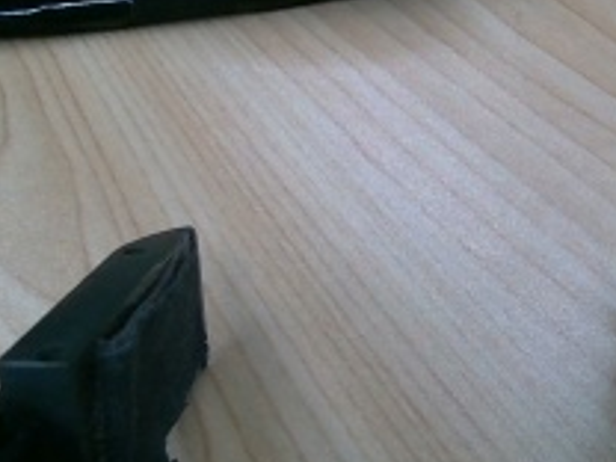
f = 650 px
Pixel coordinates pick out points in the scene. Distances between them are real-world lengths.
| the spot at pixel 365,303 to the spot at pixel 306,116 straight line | 4.1 cm. |
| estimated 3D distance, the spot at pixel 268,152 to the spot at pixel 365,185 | 2.0 cm. |
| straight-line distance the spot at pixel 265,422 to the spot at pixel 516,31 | 9.4 cm. |
